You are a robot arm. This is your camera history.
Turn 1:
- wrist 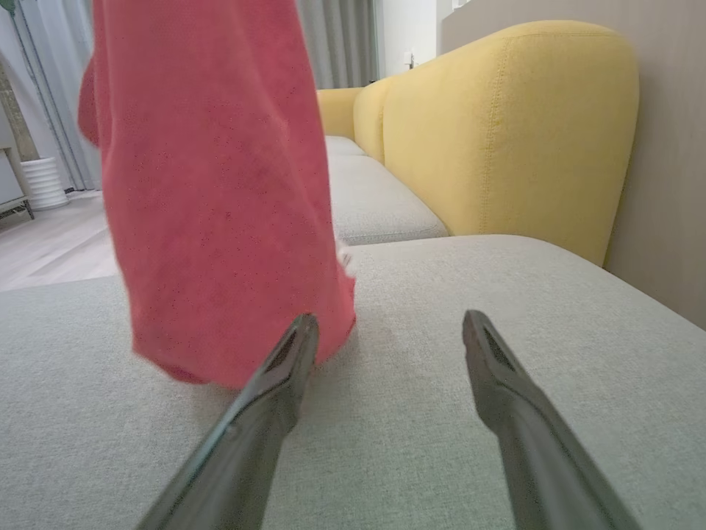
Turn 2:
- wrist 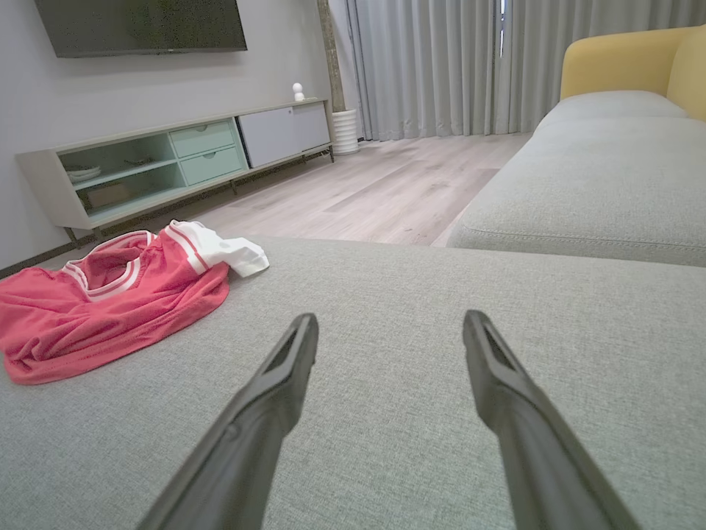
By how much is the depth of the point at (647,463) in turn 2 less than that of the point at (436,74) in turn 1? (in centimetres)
73.5

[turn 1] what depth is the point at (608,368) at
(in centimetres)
25.3

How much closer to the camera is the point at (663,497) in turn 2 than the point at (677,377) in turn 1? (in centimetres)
10.0

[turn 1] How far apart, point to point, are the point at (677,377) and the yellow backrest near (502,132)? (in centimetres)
49.5

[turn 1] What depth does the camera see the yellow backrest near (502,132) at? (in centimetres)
62.4

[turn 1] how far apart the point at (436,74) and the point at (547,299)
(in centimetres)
72.7

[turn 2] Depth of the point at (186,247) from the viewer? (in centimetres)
45.0

